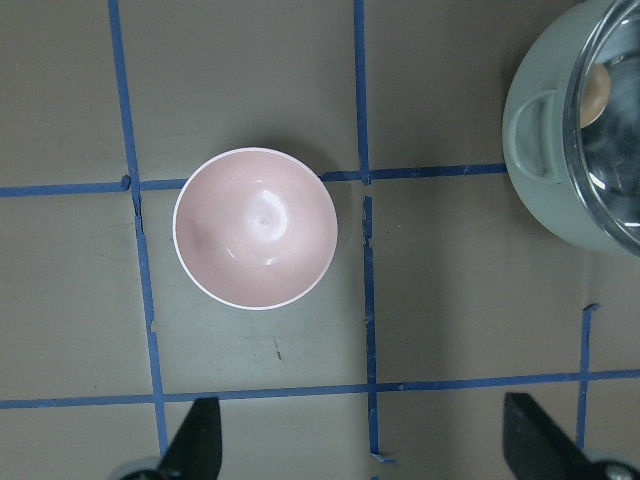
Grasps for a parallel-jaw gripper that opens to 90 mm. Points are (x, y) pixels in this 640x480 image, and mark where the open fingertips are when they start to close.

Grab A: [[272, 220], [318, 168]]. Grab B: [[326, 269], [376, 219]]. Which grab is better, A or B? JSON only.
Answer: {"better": "A", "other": "finger_hits_object"}

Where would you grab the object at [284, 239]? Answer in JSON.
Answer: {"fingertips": [[196, 166], [264, 226]]}

